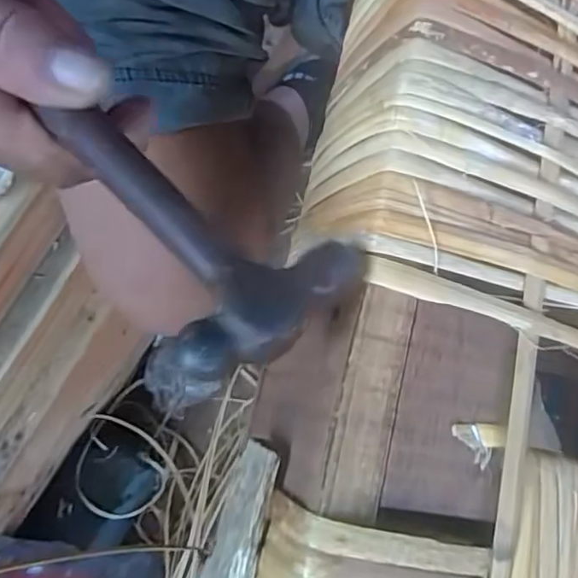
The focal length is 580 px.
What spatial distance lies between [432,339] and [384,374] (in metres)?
0.019

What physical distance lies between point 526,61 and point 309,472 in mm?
148

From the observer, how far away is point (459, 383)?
17.2cm

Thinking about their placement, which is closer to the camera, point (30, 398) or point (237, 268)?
point (237, 268)

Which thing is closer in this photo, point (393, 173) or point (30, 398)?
point (393, 173)

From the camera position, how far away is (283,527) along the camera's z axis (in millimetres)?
160

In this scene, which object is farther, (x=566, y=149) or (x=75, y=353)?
(x=75, y=353)

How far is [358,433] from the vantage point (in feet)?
0.522

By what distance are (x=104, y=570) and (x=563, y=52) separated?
65.1 cm

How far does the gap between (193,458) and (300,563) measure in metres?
0.570

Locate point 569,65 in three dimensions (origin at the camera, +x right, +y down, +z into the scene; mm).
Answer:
(99, -79, 191)

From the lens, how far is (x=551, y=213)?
18.5 centimetres

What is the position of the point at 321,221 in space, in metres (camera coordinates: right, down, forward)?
(0.012, -0.024, 0.199)

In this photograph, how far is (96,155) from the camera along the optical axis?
0.168m

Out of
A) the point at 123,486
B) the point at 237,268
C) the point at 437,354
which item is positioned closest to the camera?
the point at 237,268

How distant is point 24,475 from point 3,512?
36 millimetres

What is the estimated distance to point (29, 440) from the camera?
0.535 m

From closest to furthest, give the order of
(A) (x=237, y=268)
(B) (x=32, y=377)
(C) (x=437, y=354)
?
1. (A) (x=237, y=268)
2. (C) (x=437, y=354)
3. (B) (x=32, y=377)

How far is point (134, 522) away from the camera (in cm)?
67.1

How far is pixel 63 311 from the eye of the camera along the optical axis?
0.533m

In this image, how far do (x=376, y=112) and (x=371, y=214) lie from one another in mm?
36

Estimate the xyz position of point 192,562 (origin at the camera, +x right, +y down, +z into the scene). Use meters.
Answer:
(-0.092, 0.267, 0.604)

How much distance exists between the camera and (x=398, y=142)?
0.168 meters
